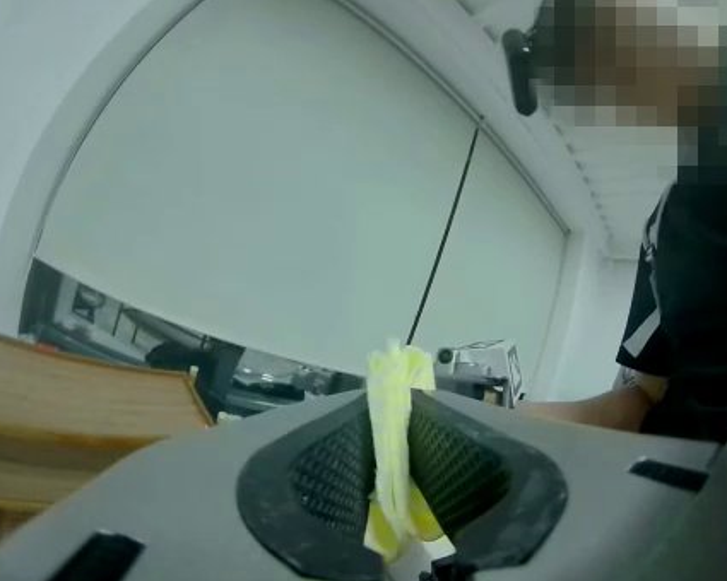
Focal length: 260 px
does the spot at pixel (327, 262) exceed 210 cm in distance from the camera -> No
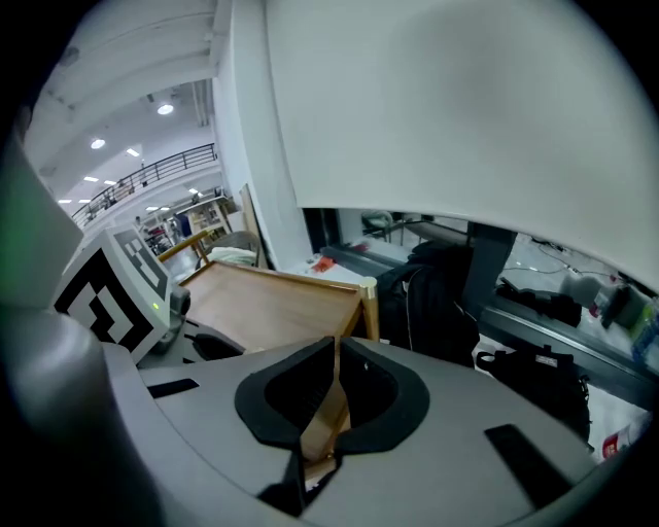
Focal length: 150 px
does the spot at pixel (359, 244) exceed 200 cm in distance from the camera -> No
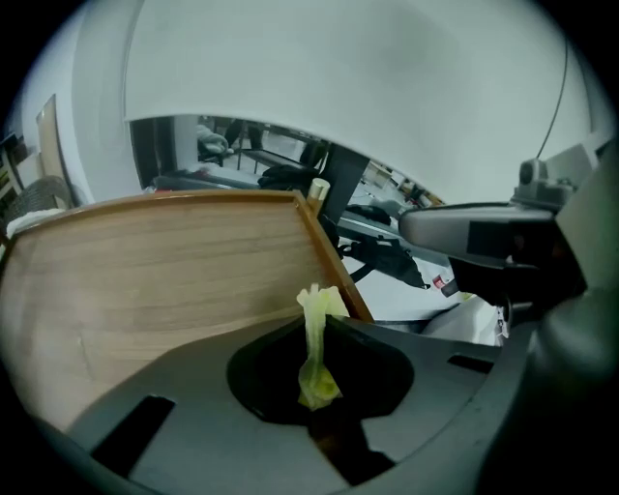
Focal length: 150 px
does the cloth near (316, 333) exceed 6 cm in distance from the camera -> Yes
